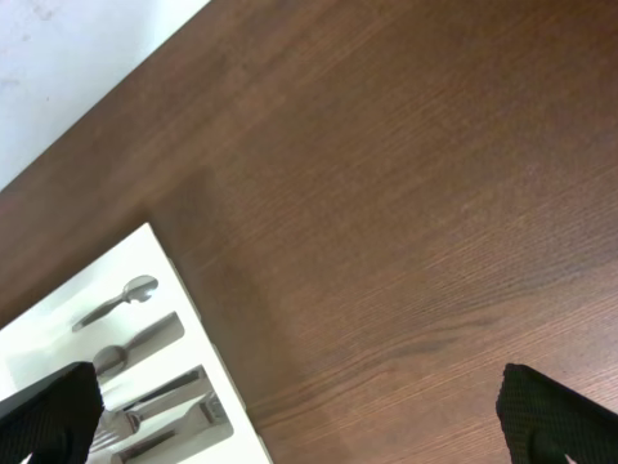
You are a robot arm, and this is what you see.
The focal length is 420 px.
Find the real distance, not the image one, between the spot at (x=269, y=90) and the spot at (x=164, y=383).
33.3 centimeters
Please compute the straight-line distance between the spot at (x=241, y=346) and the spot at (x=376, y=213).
19.2 centimeters
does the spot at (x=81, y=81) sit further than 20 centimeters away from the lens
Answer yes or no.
Yes
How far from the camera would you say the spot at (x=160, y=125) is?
46.2 centimeters
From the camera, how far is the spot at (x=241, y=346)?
42.8 centimeters
